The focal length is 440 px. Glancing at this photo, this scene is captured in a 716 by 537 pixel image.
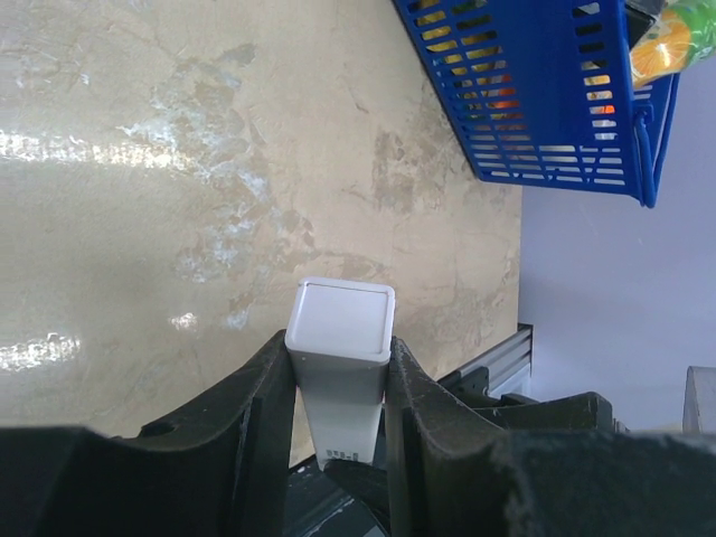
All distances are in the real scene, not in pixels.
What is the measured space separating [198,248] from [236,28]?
6.11 inches

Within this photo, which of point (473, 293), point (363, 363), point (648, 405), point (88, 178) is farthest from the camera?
point (648, 405)

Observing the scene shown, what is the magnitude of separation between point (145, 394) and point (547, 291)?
0.659m

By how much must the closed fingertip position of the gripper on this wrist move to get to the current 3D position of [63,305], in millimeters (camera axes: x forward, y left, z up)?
(86, 156, 6)

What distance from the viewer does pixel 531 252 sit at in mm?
756

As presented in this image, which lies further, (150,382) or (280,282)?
(280,282)

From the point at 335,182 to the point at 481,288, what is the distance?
335 mm

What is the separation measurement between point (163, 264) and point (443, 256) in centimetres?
35.2

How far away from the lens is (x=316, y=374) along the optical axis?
0.131 meters

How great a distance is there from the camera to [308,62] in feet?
1.152

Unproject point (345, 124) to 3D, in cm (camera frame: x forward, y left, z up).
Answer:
(39.0, 1.8, 13.2)

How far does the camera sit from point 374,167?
426 mm

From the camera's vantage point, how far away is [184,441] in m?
0.063

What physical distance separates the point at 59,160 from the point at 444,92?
39.0 cm

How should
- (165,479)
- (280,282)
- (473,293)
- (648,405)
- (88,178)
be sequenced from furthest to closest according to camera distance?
(648,405)
(473,293)
(280,282)
(88,178)
(165,479)

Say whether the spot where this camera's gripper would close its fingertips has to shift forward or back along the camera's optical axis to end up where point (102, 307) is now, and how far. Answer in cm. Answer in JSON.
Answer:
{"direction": "forward", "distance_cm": 10.1}

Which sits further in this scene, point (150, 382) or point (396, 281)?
point (396, 281)

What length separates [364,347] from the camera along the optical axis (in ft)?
0.395

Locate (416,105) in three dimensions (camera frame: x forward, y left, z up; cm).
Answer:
(47.3, -5.6, 18.1)

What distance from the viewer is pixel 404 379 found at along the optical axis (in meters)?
0.102

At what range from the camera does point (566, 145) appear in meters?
0.464

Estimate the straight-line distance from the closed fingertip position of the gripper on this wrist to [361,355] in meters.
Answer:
0.030

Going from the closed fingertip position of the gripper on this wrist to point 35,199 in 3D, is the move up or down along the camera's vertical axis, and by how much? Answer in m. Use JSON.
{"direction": "up", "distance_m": 0.061}

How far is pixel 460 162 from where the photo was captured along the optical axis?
55.7 cm

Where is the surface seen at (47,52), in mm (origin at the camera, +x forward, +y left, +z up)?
(220, 162, 112)

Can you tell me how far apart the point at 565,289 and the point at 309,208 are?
0.535m

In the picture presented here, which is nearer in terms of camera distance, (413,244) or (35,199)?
(35,199)
